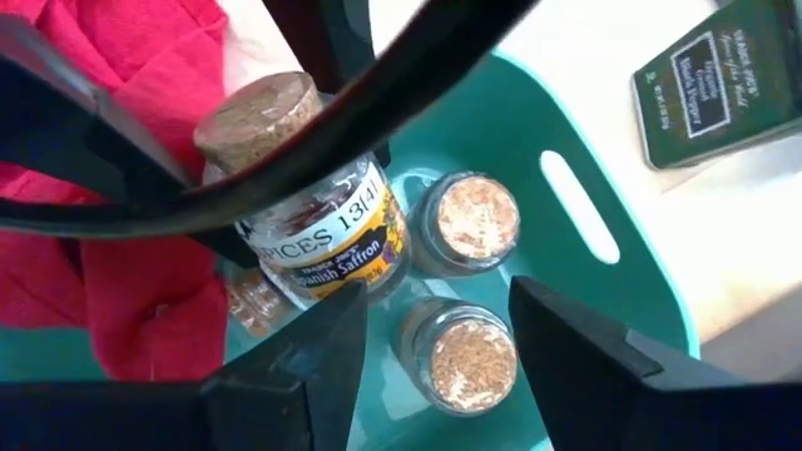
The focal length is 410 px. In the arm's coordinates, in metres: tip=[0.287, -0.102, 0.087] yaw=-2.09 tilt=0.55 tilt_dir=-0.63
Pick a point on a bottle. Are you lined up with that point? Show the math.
Bottle: at (455, 346)
Where the gripper would land: (408, 297)
Offset right in the picture: about 0.012 m
Offset up in the picture: about -0.016 m
Picture right, in the arm's axes = (cos(yaw), sin(yaw)) = (cos(-2.09), sin(-2.09)) = (-0.496, -0.868)
Picture up, in the arm's axes = (-sin(yaw), cos(yaw)) = (0.868, -0.496)
Move = offset right * picture right + offset up * picture up = 0.012 * (-0.496, -0.868) + (-0.016) * (0.868, -0.496) = (-0.020, -0.002) m
Goal = tip + move = (0.287, -0.102) + (-0.020, -0.002) = (0.267, -0.104) m
Length of the move = sqrt((-0.020)^2 + (-0.002)^2) = 0.02010 m
Lined up (within 0.02 m)? 0.02010 >= 0.02, so no
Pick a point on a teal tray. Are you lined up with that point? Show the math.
Teal tray: at (489, 130)
Where the gripper would land: (408, 297)
Offset right in the picture: about 0.030 m
Offset up in the picture: about 0.068 m
Picture right, in the arm's axes = (cos(yaw), sin(yaw)) = (cos(-2.09), sin(-2.09)) = (-0.496, -0.868)
Picture up, in the arm's axes = (-sin(yaw), cos(yaw)) = (0.868, -0.496)
Move = offset right * picture right + offset up * picture up = 0.030 * (-0.496, -0.868) + 0.068 * (0.868, -0.496) = (0.044, -0.060) m
Goal = tip + move = (0.287, -0.102) + (0.044, -0.060) = (0.331, -0.162) m
Length of the move = sqrt(0.044^2 + (-0.060)^2) = 0.074 m
Lined up (within 0.02 m)? 0.074 >= 0.02, so no
